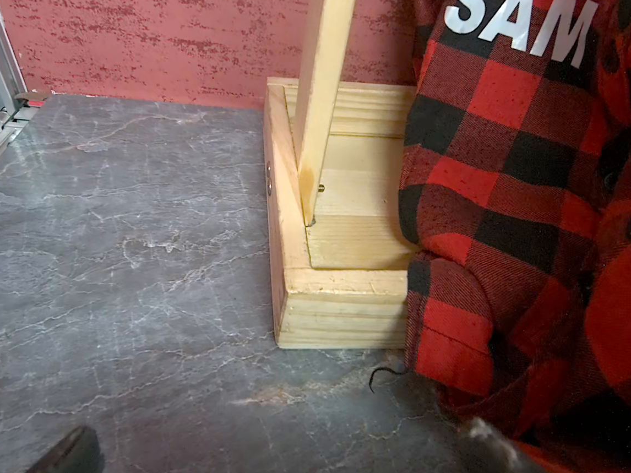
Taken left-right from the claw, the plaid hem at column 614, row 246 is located 13.8 cm to the right.
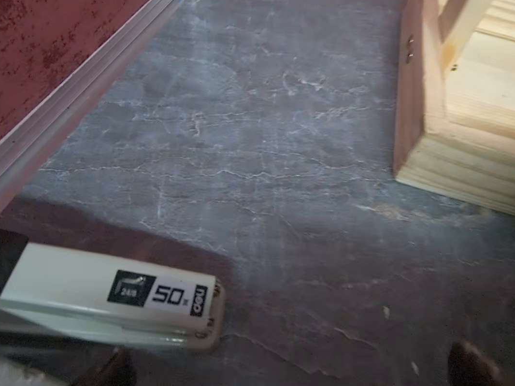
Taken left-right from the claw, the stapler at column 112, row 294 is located 7.6 cm to the left.
